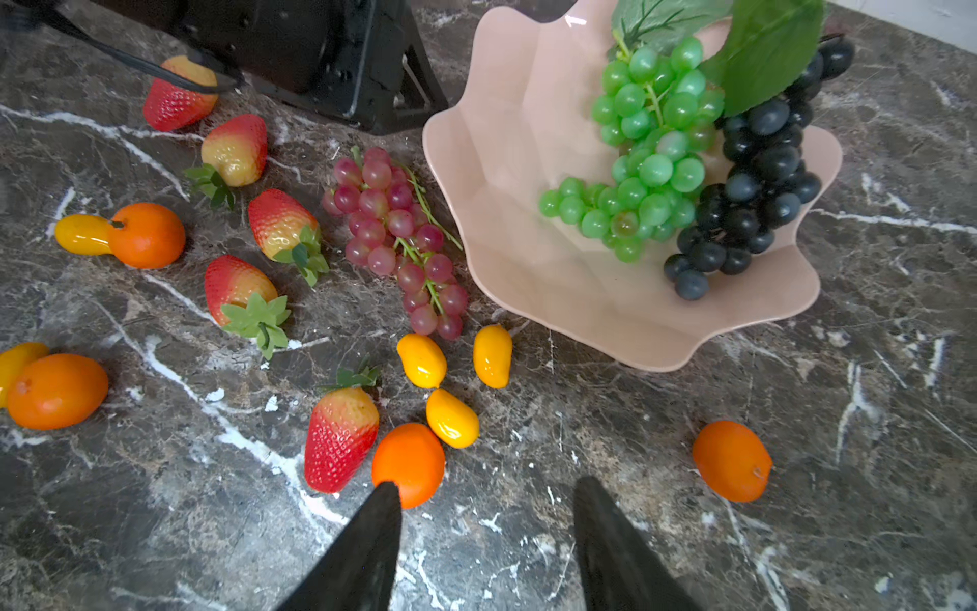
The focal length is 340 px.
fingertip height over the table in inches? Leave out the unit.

5.6

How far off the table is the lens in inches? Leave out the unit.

9.7

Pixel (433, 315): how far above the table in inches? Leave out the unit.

0.8

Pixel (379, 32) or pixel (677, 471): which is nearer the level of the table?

pixel (677, 471)

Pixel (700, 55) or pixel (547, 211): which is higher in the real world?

pixel (700, 55)

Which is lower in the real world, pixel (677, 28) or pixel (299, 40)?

pixel (677, 28)

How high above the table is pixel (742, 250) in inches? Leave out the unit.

2.2

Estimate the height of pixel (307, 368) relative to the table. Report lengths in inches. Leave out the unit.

0.0

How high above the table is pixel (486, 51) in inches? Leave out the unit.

2.4

